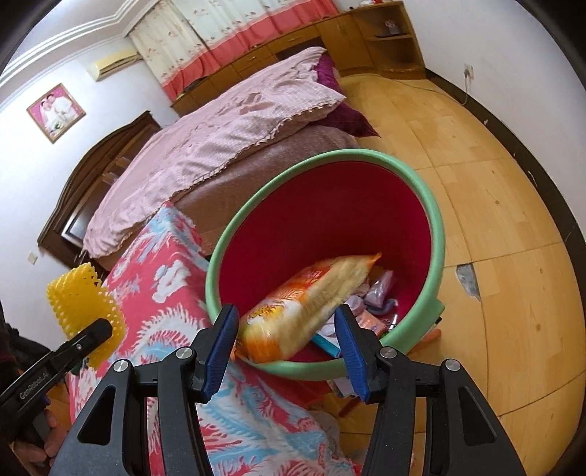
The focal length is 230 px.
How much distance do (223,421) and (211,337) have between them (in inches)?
3.73

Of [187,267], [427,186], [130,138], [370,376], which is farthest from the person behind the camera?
[130,138]

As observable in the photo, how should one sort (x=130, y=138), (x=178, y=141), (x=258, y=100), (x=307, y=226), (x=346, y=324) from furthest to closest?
(x=130, y=138)
(x=178, y=141)
(x=258, y=100)
(x=307, y=226)
(x=346, y=324)

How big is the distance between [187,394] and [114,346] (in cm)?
15.0

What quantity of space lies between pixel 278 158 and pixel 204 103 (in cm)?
286.6

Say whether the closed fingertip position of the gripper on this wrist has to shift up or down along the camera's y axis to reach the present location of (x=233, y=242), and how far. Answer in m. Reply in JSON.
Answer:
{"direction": "up", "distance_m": 0.047}

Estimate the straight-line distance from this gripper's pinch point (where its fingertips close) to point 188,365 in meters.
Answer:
0.07

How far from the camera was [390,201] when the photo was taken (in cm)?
24.0

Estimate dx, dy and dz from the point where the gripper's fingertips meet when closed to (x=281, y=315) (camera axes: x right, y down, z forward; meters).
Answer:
(-0.005, -0.001, -0.010)

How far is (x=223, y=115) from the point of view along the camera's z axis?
3.063ft

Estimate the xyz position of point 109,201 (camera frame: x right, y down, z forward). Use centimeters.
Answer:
(-145.6, -40.4, 138.6)

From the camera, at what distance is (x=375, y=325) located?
1.054ft

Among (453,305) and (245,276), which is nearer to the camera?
(245,276)

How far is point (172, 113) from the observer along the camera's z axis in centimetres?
255.2

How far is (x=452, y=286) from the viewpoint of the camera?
0.55 m

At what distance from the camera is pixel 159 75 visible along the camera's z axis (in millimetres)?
2160

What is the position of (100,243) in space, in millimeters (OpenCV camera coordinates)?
(-1281, -49, 1152)

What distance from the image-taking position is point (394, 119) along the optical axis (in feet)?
3.70

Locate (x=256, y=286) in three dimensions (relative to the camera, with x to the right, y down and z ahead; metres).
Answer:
(-0.043, 0.048, 0.300)

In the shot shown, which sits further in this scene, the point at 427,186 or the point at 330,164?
the point at 330,164

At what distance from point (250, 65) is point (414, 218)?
294.0 centimetres

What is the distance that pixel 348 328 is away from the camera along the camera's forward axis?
94mm

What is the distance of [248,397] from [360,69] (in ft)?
9.16

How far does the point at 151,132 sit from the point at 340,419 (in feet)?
10.20

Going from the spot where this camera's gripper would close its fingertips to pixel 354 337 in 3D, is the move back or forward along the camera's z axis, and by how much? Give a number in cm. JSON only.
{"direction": "back", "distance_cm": 4.2}

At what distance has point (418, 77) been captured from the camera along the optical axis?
1320 millimetres

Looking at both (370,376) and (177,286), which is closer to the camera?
(370,376)
